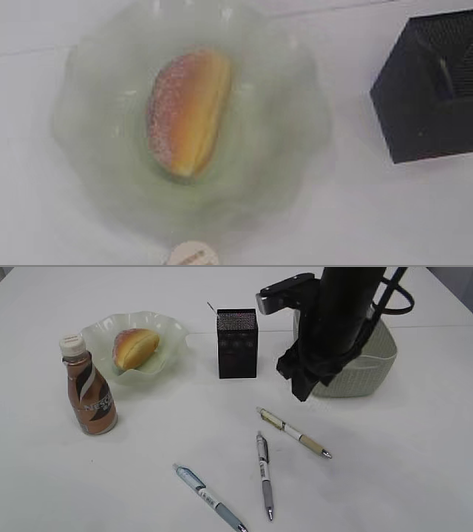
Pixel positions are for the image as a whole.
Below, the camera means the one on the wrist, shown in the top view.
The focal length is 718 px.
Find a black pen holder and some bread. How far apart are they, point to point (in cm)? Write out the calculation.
Black pen holder: pixel (451, 85), depth ~ 51.0 cm
Bread: pixel (189, 110), depth ~ 55.8 cm
Offset in the image plane ~ 18.2 cm
Depth offset = 55.8 - 51.0 = 4.8 cm
Distance = sqrt(offset in the image plane**2 + depth offset**2) = sqrt(18.2**2 + 4.8**2) = 18.8 cm
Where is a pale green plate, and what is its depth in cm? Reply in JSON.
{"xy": [103, 104], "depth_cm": 60.5}
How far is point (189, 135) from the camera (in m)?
0.553
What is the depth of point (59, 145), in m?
0.614
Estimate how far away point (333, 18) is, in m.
0.668
